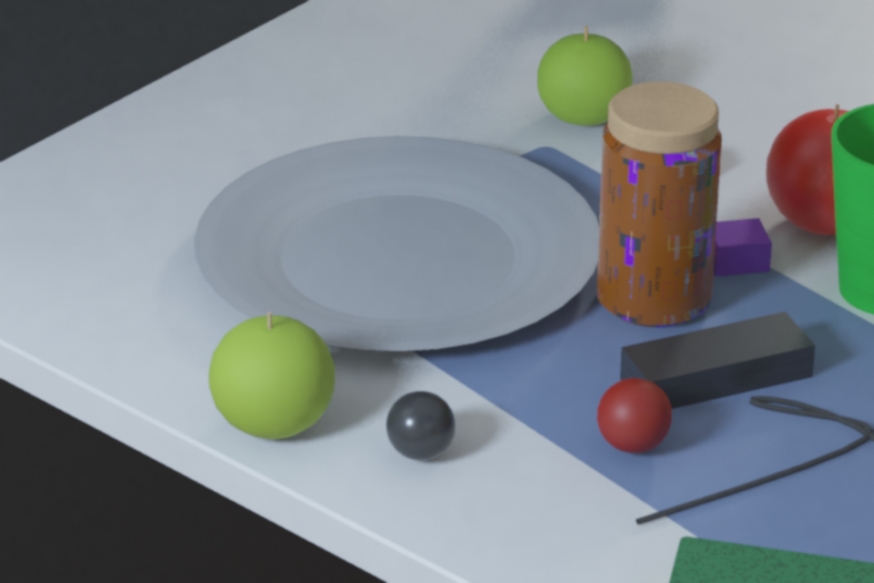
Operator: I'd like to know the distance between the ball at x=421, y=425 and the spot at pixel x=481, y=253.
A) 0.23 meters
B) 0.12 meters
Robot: A) 0.23 meters
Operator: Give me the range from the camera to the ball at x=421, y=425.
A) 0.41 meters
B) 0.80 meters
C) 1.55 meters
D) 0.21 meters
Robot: C) 1.55 meters
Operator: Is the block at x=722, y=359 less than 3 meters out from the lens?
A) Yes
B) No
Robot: A) Yes
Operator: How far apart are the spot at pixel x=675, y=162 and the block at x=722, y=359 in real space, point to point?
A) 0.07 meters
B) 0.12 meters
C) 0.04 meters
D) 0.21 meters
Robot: B) 0.12 meters
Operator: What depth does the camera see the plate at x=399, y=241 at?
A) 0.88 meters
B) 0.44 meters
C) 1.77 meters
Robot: C) 1.77 meters
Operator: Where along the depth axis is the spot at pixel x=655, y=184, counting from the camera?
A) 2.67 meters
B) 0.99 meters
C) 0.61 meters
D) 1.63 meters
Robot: D) 1.63 meters
